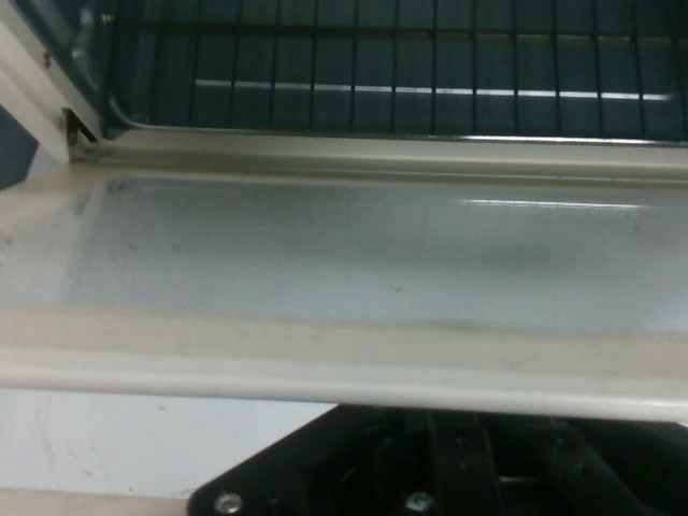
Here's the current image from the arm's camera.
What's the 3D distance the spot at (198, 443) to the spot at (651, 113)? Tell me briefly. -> It comes to 32.5 cm.
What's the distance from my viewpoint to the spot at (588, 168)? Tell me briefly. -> 37.5 cm.
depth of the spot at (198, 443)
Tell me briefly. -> It's 36.4 cm away.
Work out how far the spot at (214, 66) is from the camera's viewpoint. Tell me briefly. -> Depth: 40.1 cm.
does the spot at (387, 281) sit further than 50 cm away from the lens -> No.
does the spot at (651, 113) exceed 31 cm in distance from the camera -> Yes.
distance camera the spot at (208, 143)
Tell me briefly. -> I'd estimate 37.3 cm.
